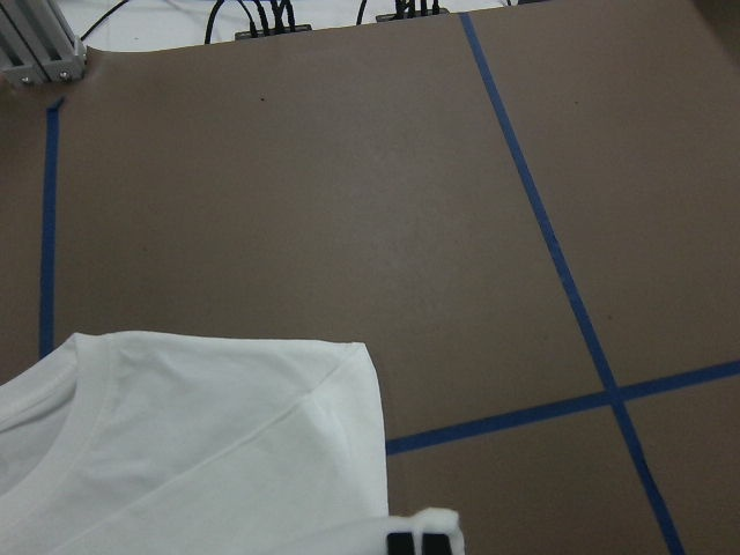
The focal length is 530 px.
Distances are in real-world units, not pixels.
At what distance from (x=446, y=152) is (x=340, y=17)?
263 mm

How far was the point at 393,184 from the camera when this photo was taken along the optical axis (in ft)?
1.50

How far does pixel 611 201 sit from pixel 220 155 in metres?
0.34

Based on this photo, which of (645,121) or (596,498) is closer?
(596,498)

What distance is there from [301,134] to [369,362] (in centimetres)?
21.8

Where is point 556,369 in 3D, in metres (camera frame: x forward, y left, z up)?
(0.394, -0.137, -0.069)

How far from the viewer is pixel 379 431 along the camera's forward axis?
37.0 centimetres

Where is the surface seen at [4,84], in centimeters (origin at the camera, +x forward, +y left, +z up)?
(48.7, 33.6, 17.5)

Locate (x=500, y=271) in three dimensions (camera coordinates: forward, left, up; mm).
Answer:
(427, -103, 4)

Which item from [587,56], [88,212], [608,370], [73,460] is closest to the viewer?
[73,460]

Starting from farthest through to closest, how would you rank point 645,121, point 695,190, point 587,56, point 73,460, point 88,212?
1. point 587,56
2. point 645,121
3. point 695,190
4. point 88,212
5. point 73,460

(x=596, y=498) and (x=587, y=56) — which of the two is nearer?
(x=596, y=498)

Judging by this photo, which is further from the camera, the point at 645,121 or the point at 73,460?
the point at 645,121

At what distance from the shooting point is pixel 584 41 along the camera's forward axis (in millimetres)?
541

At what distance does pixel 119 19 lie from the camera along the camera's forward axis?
0.67 metres

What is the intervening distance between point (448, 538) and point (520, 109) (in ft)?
1.37

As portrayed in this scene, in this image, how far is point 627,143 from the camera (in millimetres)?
487

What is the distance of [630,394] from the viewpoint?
0.39 metres

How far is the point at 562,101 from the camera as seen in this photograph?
0.51 metres

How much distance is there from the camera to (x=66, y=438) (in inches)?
14.15

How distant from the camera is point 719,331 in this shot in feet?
1.35

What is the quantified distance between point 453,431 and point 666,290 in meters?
0.21

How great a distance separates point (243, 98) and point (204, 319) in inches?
8.53
